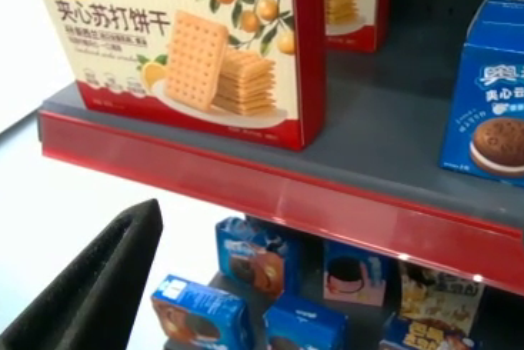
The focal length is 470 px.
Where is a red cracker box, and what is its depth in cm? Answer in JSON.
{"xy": [351, 15], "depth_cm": 44.5}
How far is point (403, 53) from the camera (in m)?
0.465
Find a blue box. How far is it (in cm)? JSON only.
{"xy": [202, 313], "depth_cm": 64.4}
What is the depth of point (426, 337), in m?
0.531
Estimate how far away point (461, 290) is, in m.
0.638
